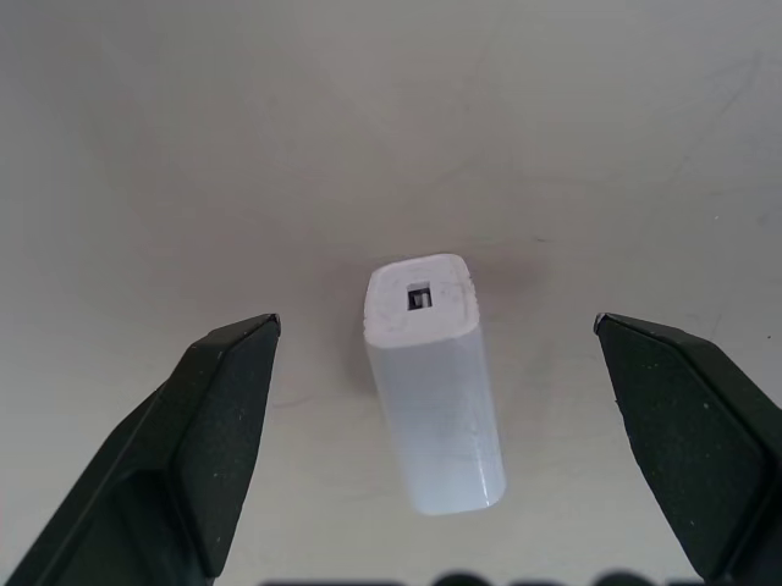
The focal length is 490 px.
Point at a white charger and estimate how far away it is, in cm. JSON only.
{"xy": [430, 380], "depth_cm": 9.5}
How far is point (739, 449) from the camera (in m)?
0.061
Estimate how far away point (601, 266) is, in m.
0.114
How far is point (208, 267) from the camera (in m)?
0.115
